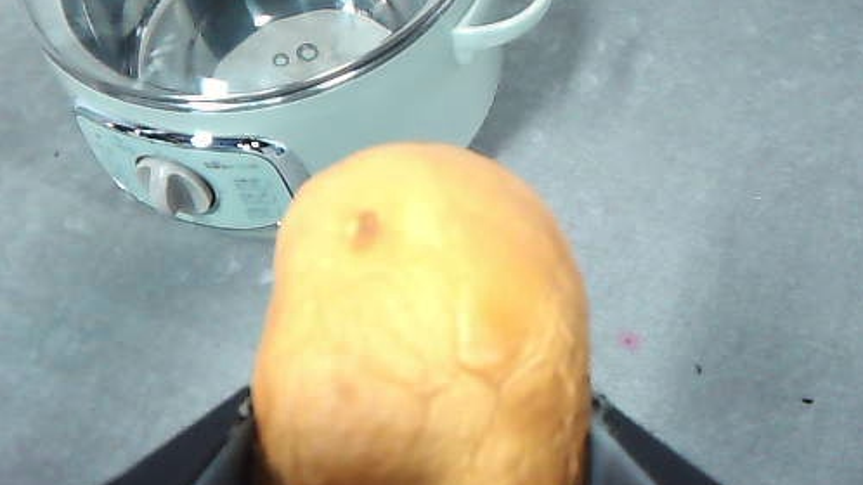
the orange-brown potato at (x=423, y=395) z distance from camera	10cm.
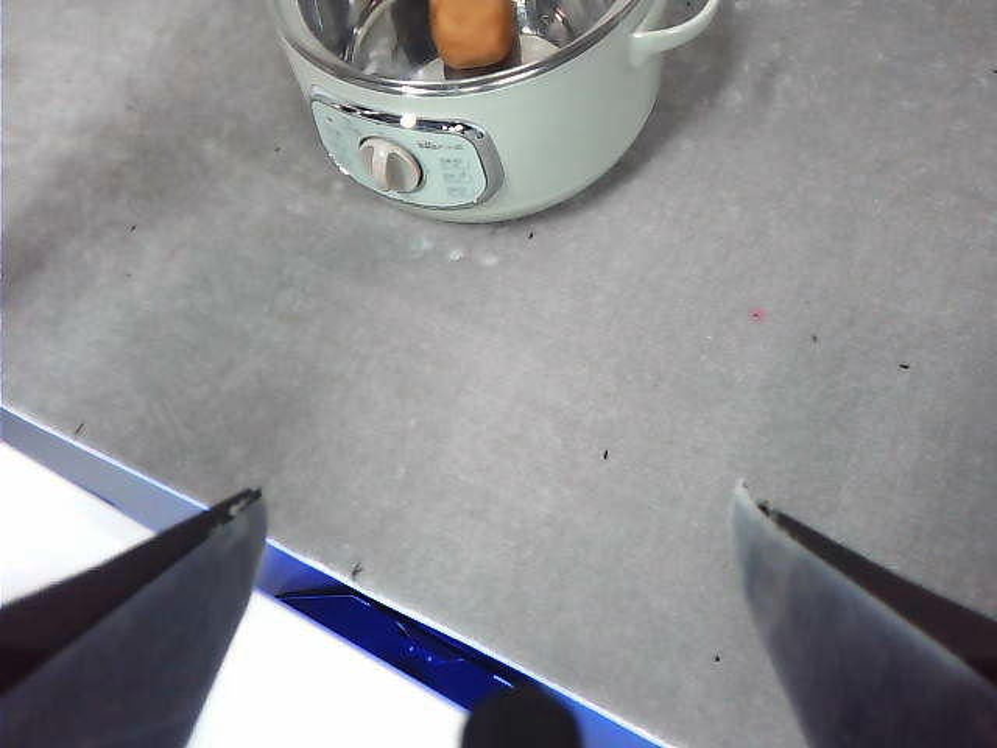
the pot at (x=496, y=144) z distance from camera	40cm.
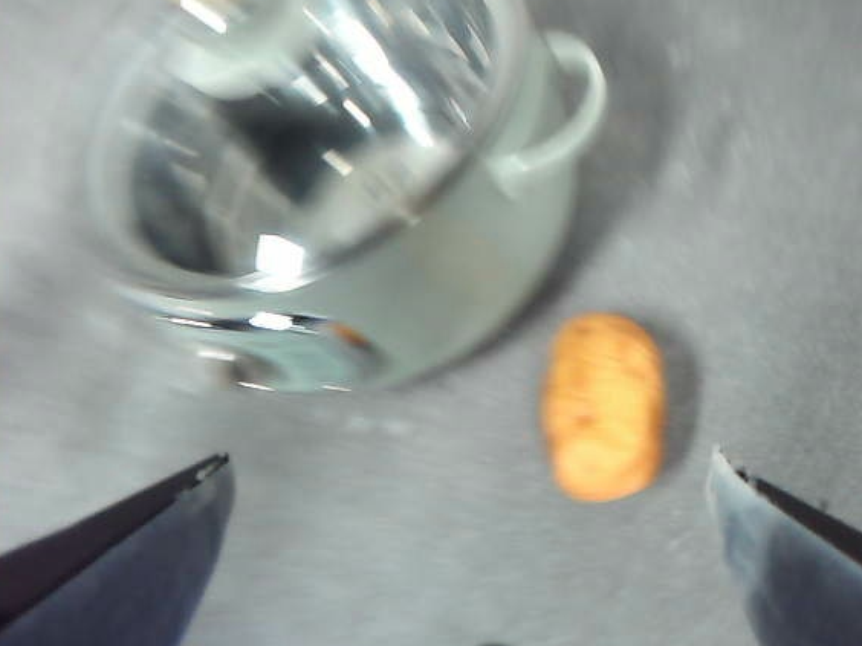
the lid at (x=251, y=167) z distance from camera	41cm.
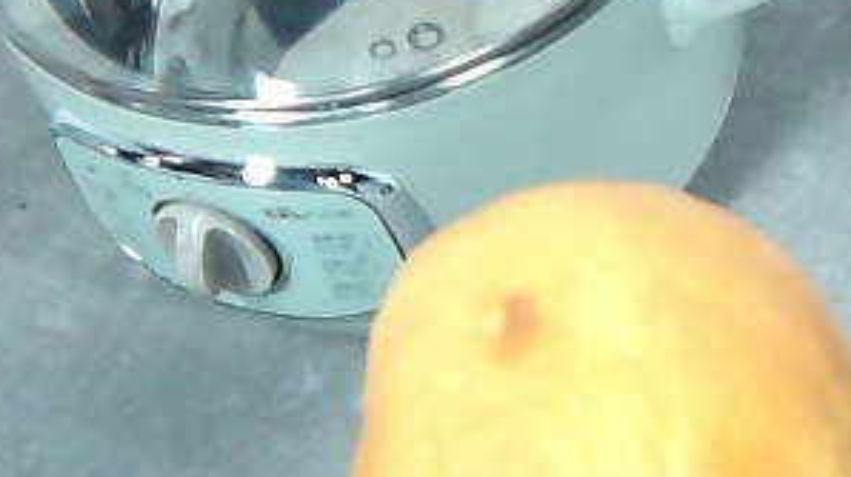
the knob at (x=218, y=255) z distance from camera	38cm.
